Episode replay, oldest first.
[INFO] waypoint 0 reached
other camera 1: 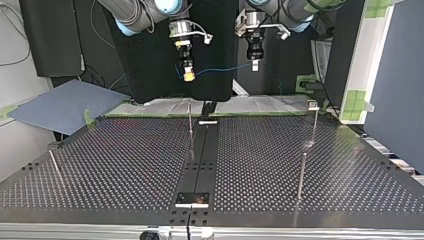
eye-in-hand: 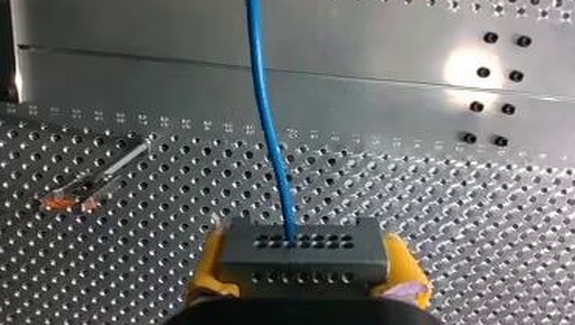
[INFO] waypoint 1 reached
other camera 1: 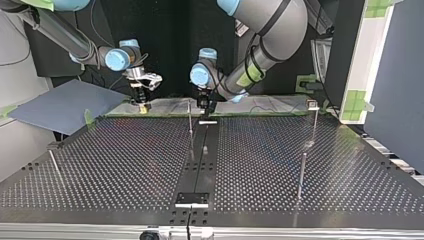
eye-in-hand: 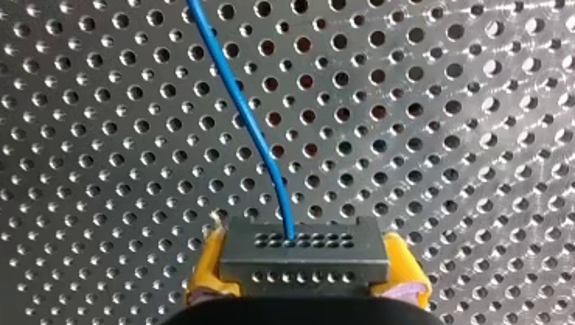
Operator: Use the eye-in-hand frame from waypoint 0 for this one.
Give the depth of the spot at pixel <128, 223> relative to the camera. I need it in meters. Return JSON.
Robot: {"result_m": 0.468}
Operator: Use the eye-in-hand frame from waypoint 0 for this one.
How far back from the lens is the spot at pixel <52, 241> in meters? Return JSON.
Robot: {"result_m": 0.475}
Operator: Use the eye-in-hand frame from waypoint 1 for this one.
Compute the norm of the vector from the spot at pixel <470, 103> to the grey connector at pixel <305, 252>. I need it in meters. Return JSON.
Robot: {"result_m": 0.181}
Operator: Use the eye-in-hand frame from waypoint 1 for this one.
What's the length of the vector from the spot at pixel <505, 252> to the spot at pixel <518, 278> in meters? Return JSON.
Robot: {"result_m": 0.020}
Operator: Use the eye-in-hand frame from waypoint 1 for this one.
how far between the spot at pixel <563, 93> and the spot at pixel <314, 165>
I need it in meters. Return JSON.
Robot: {"result_m": 0.140}
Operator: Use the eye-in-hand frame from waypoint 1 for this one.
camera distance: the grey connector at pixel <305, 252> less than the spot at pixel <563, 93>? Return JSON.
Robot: {"result": true}
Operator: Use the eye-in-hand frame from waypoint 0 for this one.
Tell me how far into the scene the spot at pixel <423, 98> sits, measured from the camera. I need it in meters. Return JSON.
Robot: {"result_m": 0.432}
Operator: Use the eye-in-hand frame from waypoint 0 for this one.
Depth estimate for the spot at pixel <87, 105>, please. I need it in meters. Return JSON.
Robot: {"result_m": 0.437}
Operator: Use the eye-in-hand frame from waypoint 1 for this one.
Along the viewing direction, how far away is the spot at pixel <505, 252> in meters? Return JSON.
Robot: {"result_m": 0.282}
